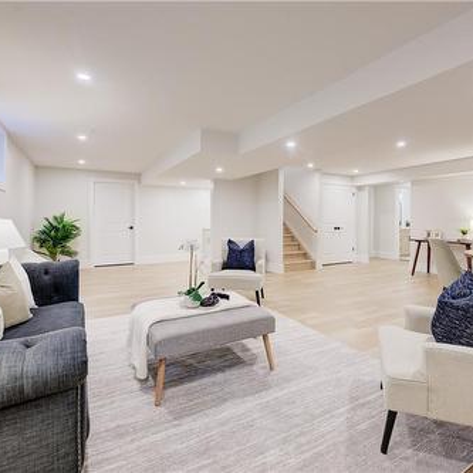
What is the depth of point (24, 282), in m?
2.240
